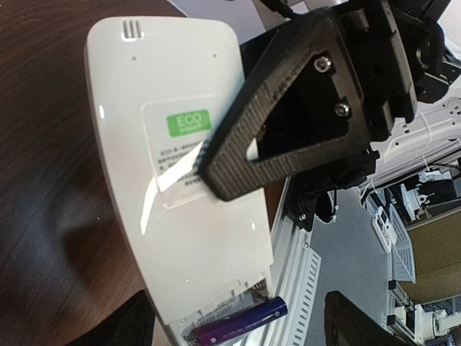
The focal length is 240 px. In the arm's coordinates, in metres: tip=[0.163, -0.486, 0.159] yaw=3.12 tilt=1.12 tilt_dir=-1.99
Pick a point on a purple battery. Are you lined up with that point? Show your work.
Purple battery: at (238, 324)
Going straight down, the gripper lands at: (239, 306)
Offset right in the picture ~ -0.001 m
Offset up in the picture ~ -0.008 m
Picture right, in the arm's axes = (cos(yaw), sin(yaw)) = (cos(3.12), sin(3.12)) = (-1.000, 0.022)
Picture up, in the arm's axes = (-sin(yaw), cos(yaw)) = (-0.022, -1.000)
Move = offset right * picture right + offset up * picture up = -0.001 * (-1.000, 0.022) + (-0.008) * (-0.022, -1.000) = (0.001, 0.008) m
Target = tip + move = (0.163, -0.486) + (0.001, 0.008) = (0.164, -0.478) m
Distance to move = sqrt(0.001**2 + 0.008**2) = 0.008 m
Lined up (within 0.02 m)? 0.008 < 0.02, so yes
